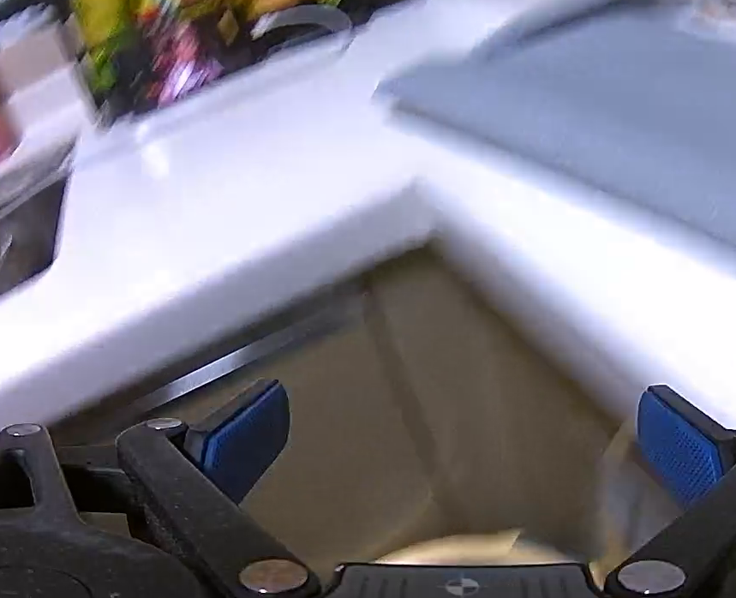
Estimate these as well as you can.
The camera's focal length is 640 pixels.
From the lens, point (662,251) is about 24.9 centimeters away.
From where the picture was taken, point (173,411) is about 38.8 centimeters away.
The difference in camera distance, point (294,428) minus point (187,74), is -21.8 centimeters.
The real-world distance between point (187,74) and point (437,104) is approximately 38.3 centimeters.
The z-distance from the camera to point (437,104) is 38.1 centimeters.
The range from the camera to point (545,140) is 30.8 centimeters.
